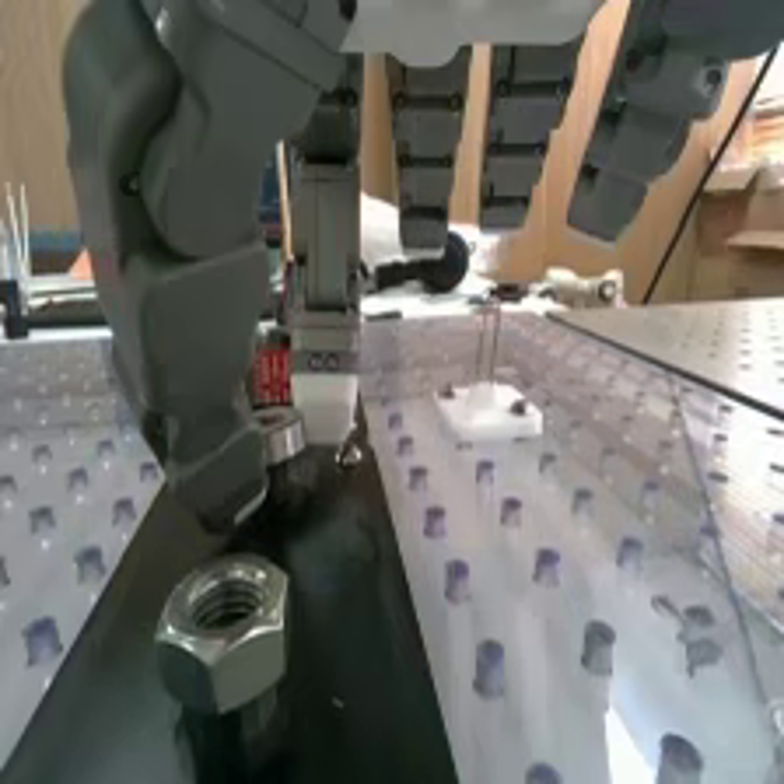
Q1. How far back from the lens is the large nut at [222, 631]?
1. 16 centimeters
2. 7 centimeters
3. 11 centimeters
A1. 2. 7 centimeters

Q2. How wide do my fingers need to spread to hold the large nut at [222, 631]? A rough figure will do.
A2. 2 centimeters

